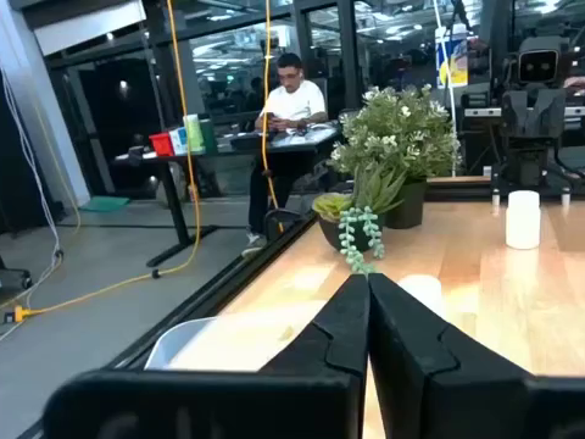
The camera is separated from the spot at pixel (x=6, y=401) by 175.1 centimetres.
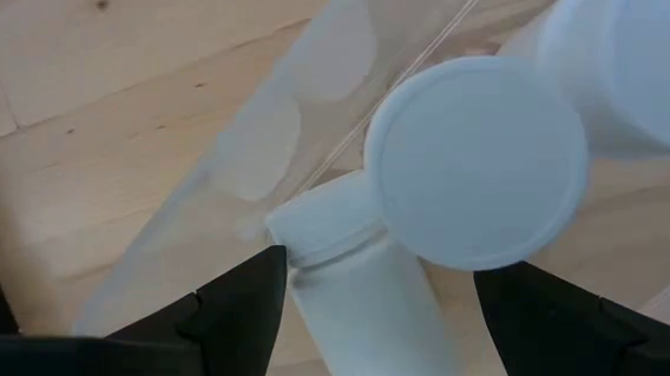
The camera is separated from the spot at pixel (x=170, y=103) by 14.8 centimetres.
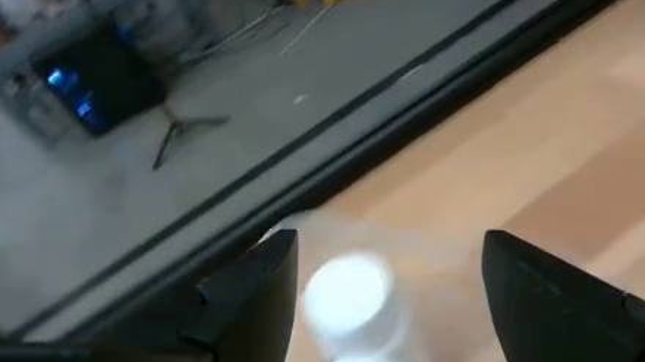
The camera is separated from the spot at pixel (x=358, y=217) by 31.1 centimetres.
